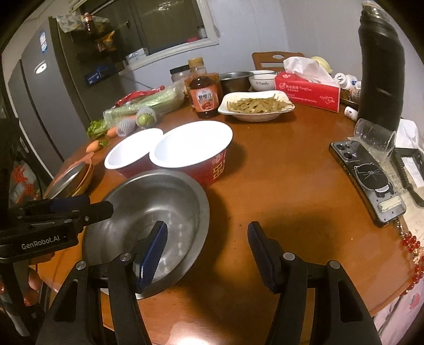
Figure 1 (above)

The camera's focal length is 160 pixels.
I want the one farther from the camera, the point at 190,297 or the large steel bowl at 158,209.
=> large steel bowl at 158,209
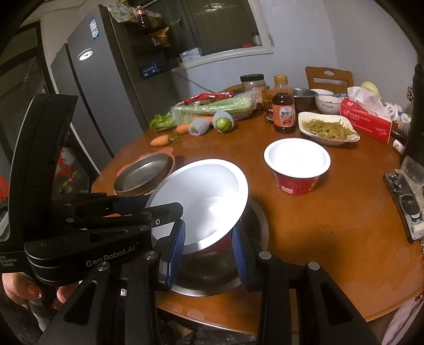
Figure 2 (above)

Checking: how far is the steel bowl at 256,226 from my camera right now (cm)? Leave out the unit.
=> 17.2
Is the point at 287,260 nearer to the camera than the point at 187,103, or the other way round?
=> point at 287,260
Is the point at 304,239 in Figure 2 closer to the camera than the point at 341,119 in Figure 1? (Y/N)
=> Y
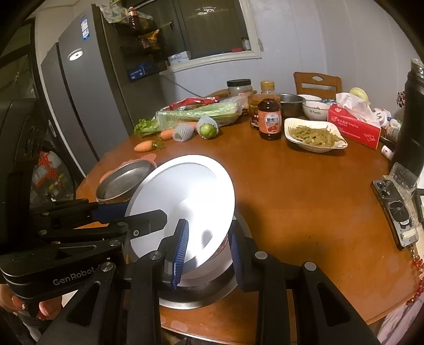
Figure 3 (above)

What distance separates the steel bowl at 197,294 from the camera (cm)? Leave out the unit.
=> 12.6
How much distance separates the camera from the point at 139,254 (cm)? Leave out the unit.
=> 12.5
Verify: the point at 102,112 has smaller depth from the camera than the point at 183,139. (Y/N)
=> N
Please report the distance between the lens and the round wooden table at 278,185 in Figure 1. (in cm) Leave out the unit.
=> 18.7
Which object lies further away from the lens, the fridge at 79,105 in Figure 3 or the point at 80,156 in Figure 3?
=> point at 80,156 in Figure 3
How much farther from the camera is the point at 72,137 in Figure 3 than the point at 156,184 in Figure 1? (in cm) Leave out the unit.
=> 89.5
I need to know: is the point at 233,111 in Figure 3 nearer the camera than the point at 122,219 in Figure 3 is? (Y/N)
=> N
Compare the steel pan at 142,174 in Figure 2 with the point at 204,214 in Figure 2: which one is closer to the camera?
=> point at 204,214 in Figure 2
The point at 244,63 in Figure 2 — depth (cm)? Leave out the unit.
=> 110.3
